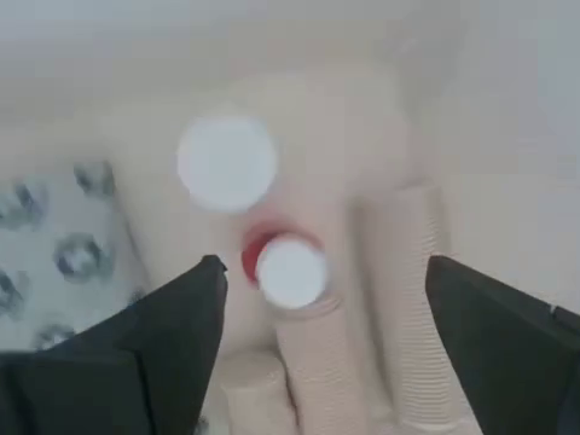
Query: What depth does the camera see the white cap at x=226, y=158 at in meters?
Result: 0.170
Query: Quick check: the white cap at x=226, y=158 wider than 0.06 metres? Reply YES or NO.
Result: NO.
